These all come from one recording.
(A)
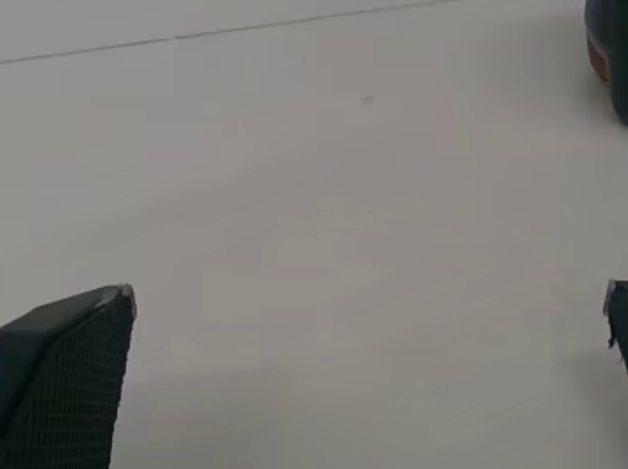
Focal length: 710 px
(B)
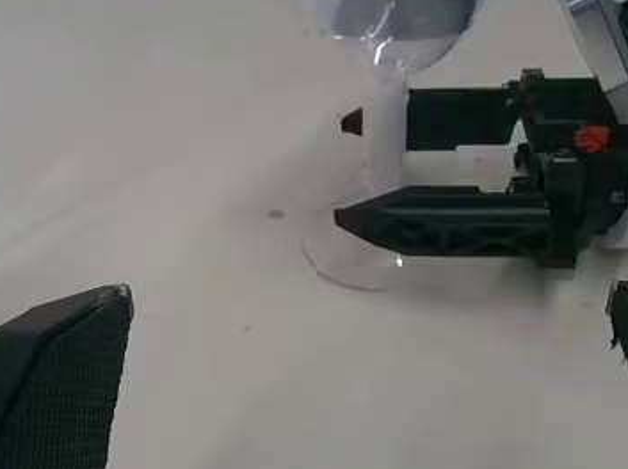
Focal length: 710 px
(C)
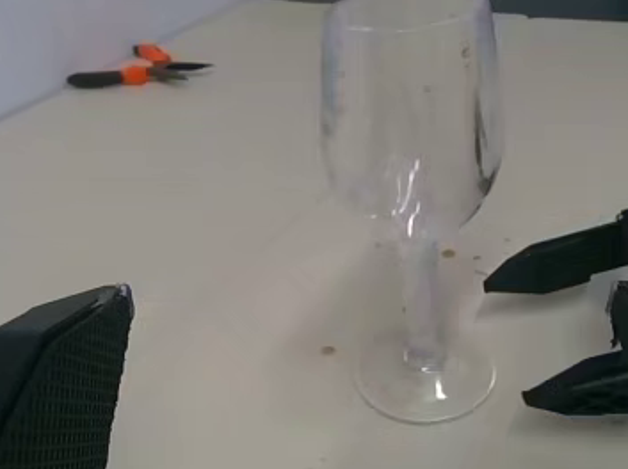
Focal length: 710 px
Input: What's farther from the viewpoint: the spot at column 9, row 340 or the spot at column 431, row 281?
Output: The spot at column 431, row 281.
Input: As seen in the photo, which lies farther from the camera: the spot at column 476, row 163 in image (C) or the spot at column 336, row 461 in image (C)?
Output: The spot at column 336, row 461 in image (C).
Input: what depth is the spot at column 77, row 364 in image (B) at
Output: 8.2 cm.
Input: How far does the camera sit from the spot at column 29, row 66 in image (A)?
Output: 24.0 cm.
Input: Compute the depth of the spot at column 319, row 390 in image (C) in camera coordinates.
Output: 34.1 cm.
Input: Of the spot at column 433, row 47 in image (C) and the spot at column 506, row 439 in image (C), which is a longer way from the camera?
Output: The spot at column 506, row 439 in image (C).
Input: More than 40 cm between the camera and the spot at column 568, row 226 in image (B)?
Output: No.
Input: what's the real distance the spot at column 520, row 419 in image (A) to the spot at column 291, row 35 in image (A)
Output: 16.3 cm.
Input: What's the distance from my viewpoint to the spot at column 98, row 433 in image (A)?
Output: 8.7 cm.
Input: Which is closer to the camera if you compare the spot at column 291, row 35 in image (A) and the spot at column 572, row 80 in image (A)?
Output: The spot at column 572, row 80 in image (A).
